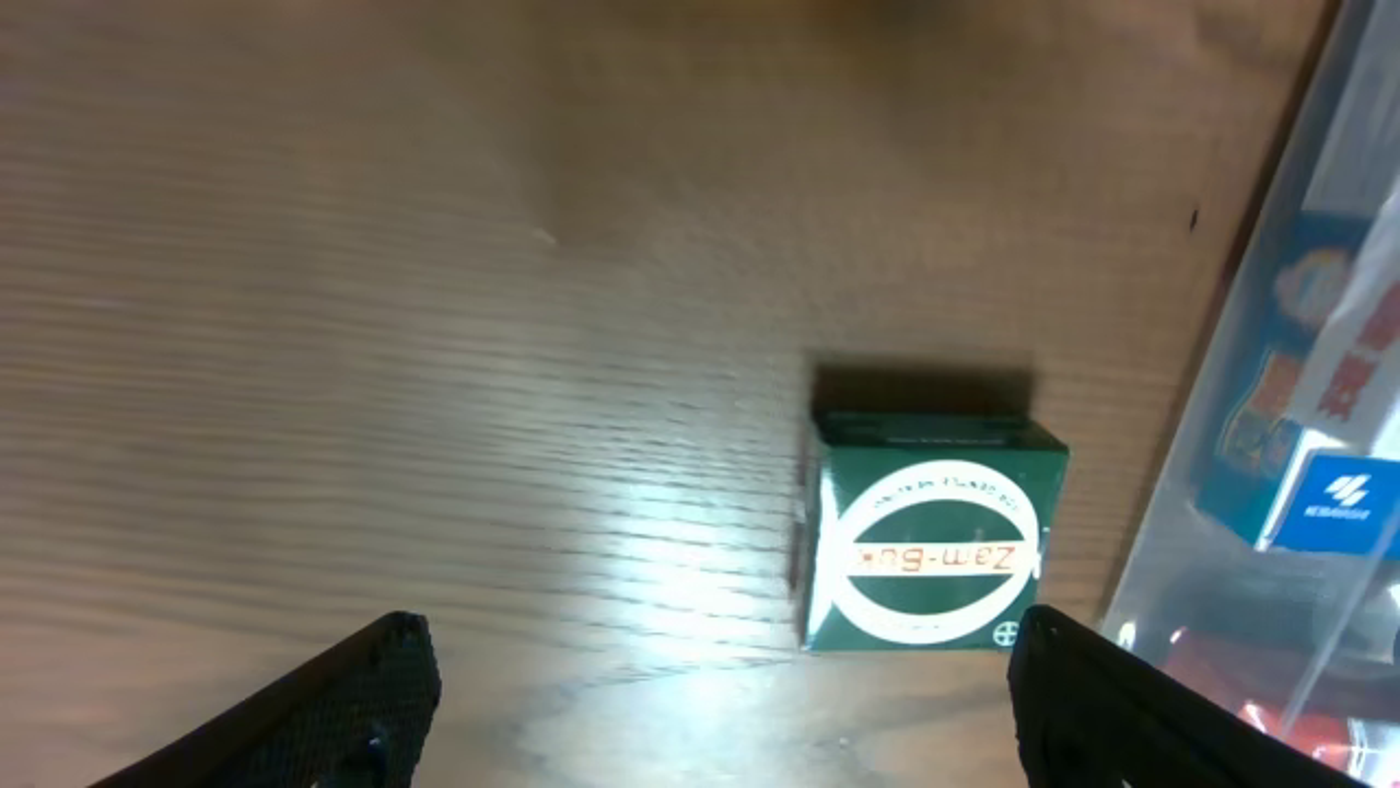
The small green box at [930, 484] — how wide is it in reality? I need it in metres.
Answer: 0.063 m
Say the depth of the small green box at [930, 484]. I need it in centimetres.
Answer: 17.8 cm
